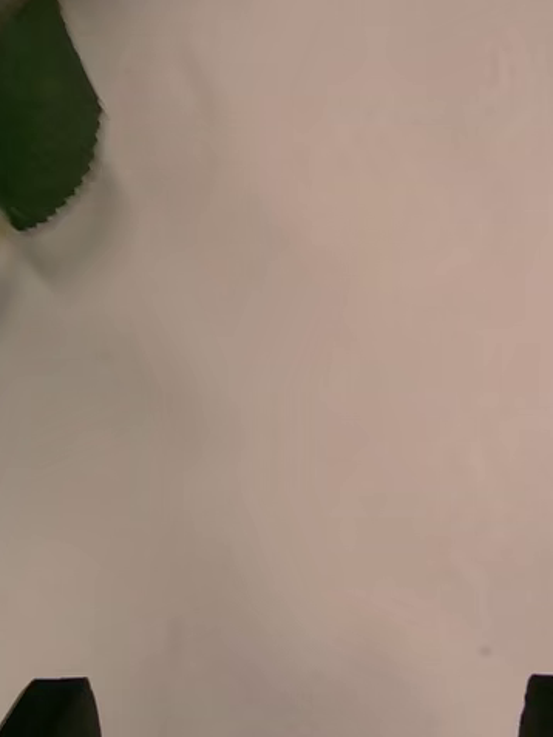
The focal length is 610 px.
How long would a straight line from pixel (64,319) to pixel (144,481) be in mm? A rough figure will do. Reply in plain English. Somewhere around 53 mm.
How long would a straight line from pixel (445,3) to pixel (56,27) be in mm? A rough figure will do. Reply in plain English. Somewhere around 100 mm.
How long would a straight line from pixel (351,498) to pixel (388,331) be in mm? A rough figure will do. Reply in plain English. Somewhere around 52 mm.
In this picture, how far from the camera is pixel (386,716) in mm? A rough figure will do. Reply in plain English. About 198 mm.
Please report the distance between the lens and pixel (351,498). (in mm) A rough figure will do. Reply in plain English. About 186 mm from the camera.
